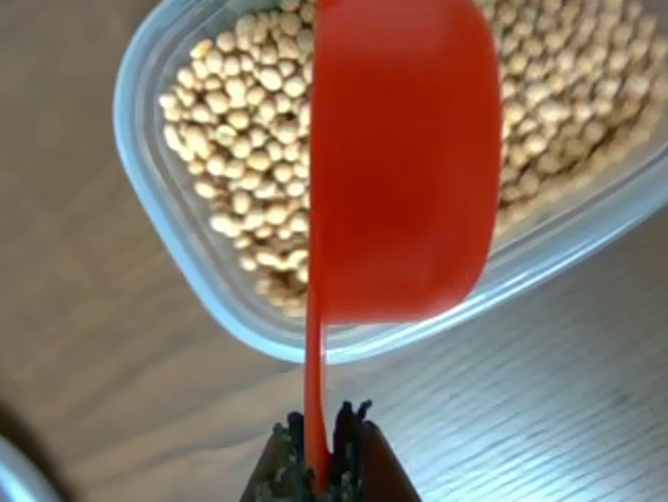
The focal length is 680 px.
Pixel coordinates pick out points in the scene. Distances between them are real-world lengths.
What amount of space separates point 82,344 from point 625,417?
8.52 inches

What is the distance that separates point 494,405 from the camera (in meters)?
0.258

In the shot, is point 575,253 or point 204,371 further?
point 204,371

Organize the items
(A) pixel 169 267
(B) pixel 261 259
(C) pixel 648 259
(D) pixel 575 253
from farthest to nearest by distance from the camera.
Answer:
(A) pixel 169 267 > (C) pixel 648 259 > (B) pixel 261 259 > (D) pixel 575 253

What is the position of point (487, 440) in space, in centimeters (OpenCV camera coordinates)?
(5.8, 7.2, 26.0)

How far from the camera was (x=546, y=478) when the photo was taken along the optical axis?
25.8cm

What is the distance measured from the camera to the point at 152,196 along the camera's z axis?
189 mm

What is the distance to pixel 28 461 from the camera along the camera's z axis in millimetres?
284

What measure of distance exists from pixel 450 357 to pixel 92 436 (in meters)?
0.156

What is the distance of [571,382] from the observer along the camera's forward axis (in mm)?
252

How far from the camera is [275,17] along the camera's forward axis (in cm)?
20.1

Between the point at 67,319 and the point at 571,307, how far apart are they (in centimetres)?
20.2

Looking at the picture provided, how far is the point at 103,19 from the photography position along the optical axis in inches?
10.31

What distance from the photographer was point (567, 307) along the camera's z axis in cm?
24.9

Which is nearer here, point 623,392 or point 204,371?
point 623,392

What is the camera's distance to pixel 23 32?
0.268 metres

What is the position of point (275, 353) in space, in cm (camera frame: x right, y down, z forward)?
(-1.7, 2.9, 19.3)

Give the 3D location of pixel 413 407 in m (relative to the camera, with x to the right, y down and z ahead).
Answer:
(0.030, 0.060, 0.263)

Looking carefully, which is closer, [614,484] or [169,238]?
[169,238]

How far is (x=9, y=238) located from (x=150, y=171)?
0.413ft

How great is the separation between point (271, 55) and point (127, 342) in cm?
14.0

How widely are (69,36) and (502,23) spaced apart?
0.560 feet

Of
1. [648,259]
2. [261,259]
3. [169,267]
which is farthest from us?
[169,267]
